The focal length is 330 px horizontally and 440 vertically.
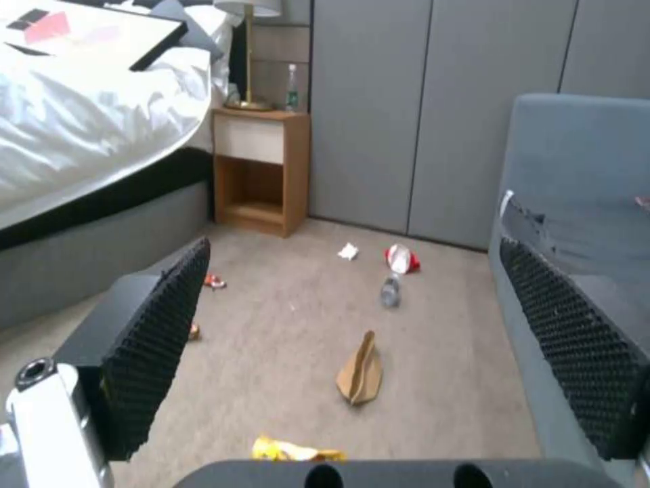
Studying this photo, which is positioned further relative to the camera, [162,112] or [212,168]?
[212,168]

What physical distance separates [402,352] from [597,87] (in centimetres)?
115.1

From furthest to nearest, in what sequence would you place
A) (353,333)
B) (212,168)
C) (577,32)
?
(212,168)
(577,32)
(353,333)

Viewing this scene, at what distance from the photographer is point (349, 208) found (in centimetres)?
176.6

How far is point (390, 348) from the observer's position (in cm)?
91.3

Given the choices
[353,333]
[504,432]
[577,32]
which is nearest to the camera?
[504,432]

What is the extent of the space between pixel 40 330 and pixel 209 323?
1.466ft

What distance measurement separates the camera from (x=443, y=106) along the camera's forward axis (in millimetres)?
1480

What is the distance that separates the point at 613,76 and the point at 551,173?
0.348 meters

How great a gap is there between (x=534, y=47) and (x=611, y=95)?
0.315m

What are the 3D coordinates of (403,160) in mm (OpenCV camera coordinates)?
(379, -304, 1601)

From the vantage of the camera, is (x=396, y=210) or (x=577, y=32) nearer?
(x=577, y=32)

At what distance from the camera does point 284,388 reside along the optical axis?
30.48 inches

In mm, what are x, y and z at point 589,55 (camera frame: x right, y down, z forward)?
(1015, -544, 1260)

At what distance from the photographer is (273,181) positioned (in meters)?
1.799

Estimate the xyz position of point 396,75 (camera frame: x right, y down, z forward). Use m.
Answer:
(0.325, -0.580, 1.515)

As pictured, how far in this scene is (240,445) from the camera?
649 millimetres

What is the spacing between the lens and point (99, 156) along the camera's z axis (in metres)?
0.976

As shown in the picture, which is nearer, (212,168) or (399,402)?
(399,402)

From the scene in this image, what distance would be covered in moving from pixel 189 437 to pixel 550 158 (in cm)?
141.4

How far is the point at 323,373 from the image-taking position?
0.818 metres

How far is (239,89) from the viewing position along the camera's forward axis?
170.1 cm

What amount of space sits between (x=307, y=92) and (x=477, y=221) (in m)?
0.955
